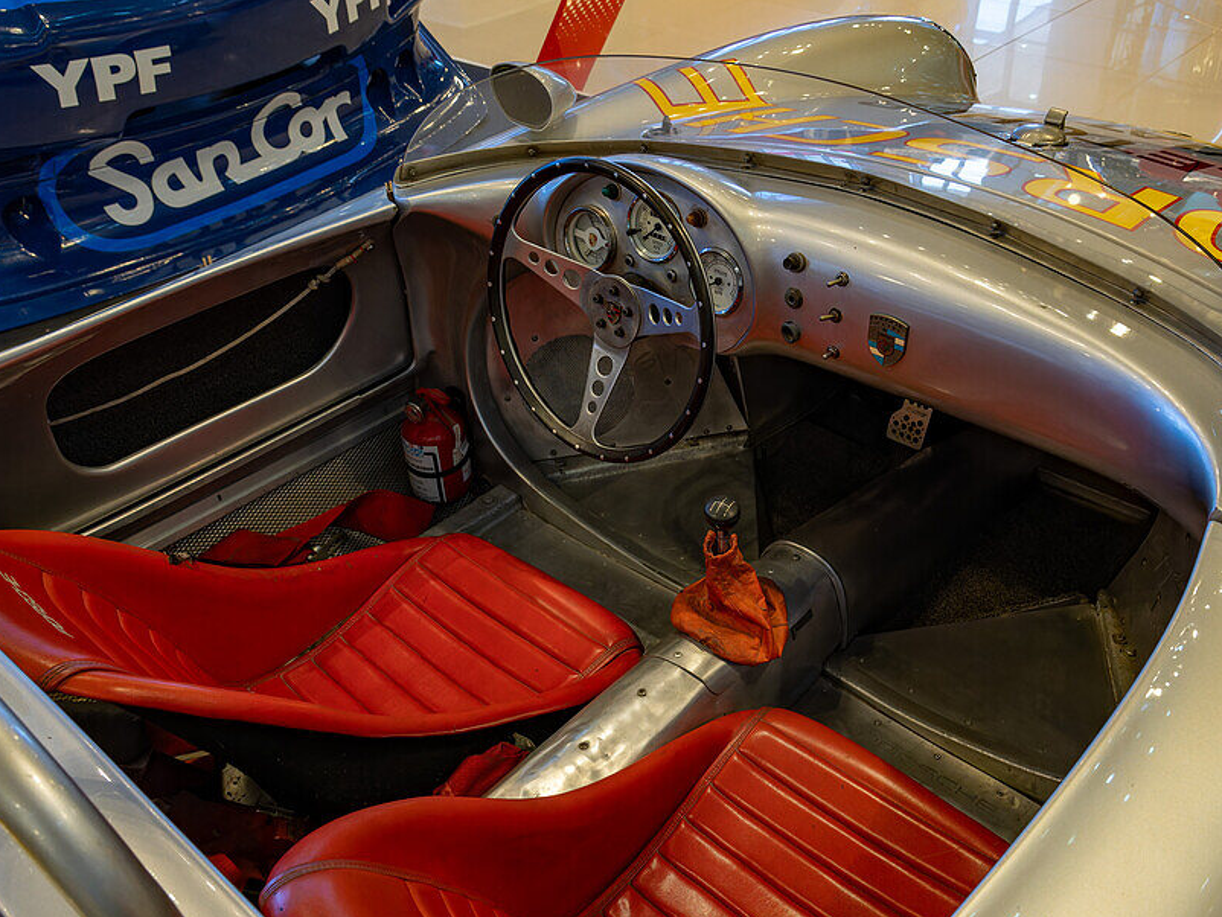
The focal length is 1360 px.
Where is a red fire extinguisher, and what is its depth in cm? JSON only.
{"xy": [436, 445], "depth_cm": 203.0}
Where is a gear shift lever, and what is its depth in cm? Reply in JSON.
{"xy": [730, 596], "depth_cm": 161.4}
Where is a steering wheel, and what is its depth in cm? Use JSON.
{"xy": [602, 309], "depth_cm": 159.8}
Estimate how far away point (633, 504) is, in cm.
211.1
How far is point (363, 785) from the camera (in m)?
1.418
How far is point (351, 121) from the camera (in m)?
2.325
